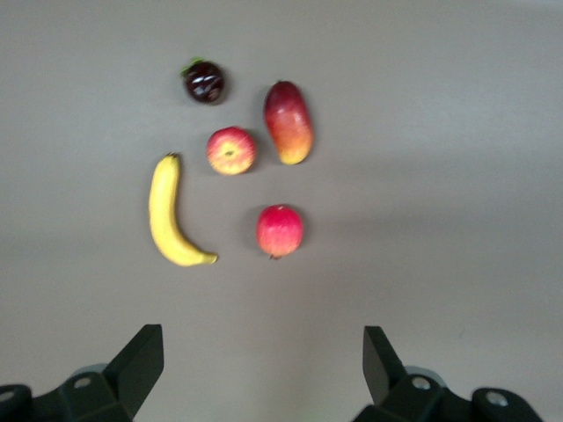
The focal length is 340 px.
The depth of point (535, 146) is 56.7 cm.
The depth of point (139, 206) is 57.6 cm.
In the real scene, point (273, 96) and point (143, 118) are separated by 21.7 cm, point to point.
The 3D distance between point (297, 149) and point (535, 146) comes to 40.5 cm.
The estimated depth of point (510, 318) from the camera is 62.9 cm.
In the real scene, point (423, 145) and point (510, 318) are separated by 36.9 cm, point to point.
